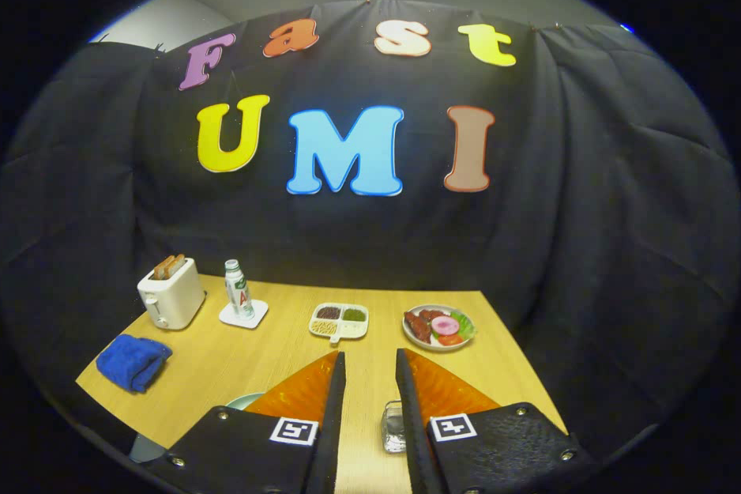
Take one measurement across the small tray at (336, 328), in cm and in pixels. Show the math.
Actual size: about 15.7 cm
Opposite edges: (309, 323), (368, 323)
Apparent size = 368 - 309 = 59 px
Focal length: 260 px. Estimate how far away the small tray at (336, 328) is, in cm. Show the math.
Depth = focal length * actual size / apparent size = 260 * 15.7 / 59 = 69.2 cm
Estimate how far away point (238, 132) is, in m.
0.700
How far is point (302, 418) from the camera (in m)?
0.073
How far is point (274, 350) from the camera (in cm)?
55.4
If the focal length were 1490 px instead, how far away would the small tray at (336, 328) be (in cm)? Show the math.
Depth = focal length * actual size / apparent size = 1490 * 15.7 / 59 = 396.5 cm
